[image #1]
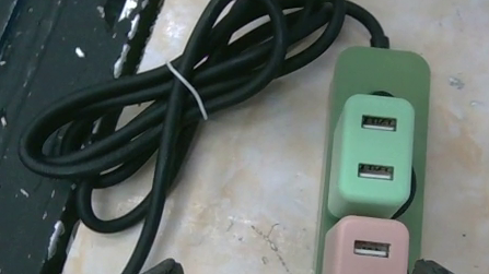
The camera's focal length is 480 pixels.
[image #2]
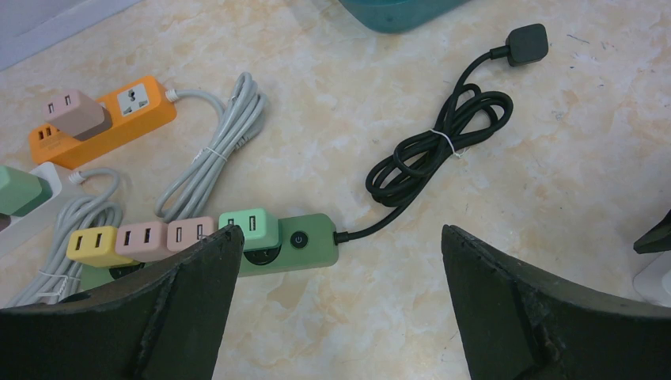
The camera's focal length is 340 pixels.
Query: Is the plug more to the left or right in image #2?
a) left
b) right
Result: a)
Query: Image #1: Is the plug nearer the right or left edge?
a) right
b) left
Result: a)
